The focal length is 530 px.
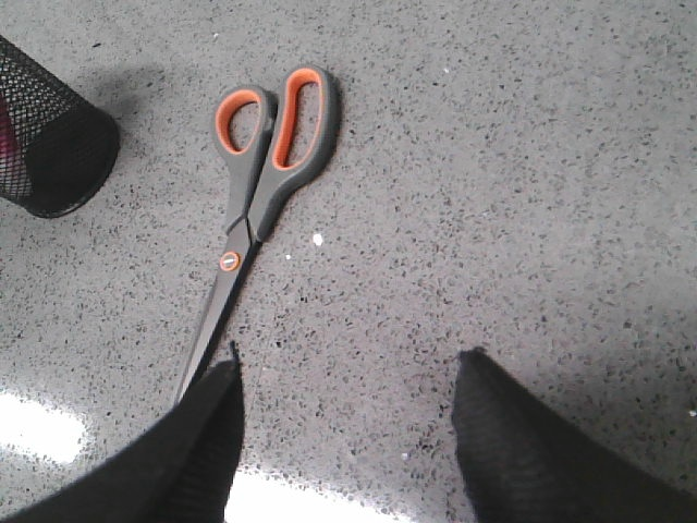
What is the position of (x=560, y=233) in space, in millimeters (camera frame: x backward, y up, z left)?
(-229, 7, -89)

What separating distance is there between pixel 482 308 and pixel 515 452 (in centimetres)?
15.0

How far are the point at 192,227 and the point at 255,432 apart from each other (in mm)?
120

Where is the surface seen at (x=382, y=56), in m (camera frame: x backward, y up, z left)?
(-0.298, 0.108, -0.017)

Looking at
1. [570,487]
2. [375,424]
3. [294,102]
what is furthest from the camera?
[294,102]

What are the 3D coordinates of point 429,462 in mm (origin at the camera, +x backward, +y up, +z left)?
(-215, -85, -31)

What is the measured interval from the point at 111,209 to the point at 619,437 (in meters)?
0.291

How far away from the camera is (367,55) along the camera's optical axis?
0.303m

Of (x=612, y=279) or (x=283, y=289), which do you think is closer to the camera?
(x=612, y=279)

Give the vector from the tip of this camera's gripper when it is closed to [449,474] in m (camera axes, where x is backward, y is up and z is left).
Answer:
(-0.094, -0.056, -0.037)

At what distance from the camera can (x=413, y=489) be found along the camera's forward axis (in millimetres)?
213

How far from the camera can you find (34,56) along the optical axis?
0.417 meters

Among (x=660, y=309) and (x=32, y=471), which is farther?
(x=32, y=471)

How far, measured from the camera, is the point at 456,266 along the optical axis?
0.786 feet

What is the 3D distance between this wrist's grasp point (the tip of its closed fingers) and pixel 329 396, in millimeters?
126

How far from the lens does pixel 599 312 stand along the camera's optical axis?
0.698 feet

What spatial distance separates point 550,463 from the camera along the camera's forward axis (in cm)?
7.3

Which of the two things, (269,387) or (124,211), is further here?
(124,211)

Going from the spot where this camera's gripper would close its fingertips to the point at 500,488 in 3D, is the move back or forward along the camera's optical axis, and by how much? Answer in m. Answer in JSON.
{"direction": "back", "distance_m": 0.027}

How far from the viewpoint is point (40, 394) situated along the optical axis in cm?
29.4

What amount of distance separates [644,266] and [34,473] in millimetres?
307

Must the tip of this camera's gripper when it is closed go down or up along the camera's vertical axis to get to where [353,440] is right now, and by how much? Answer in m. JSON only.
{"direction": "down", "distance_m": 0.049}

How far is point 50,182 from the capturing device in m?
0.326

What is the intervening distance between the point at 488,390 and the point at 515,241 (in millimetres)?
151

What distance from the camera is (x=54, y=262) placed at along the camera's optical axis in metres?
0.327

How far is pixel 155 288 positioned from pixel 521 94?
0.215 meters

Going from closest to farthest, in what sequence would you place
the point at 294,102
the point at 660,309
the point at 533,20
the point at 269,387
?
the point at 660,309
the point at 269,387
the point at 533,20
the point at 294,102
